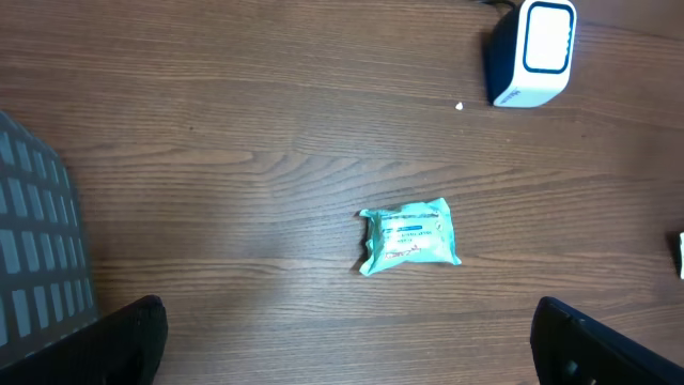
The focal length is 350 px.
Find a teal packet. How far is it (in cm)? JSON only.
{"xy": [412, 236], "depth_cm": 39.3}
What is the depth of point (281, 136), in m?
0.420
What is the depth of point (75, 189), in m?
0.355
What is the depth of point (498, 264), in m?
0.464
